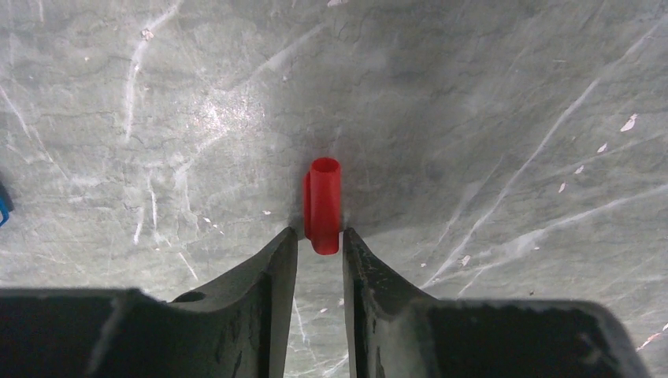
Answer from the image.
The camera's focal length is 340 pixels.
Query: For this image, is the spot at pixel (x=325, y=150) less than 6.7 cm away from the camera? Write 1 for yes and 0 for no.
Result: 0
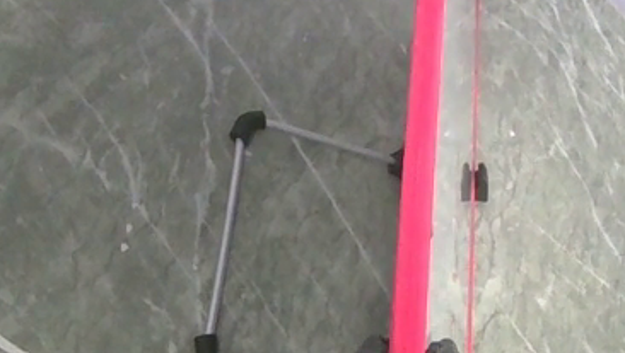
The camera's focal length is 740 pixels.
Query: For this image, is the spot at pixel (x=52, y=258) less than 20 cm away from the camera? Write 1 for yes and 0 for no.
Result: 0
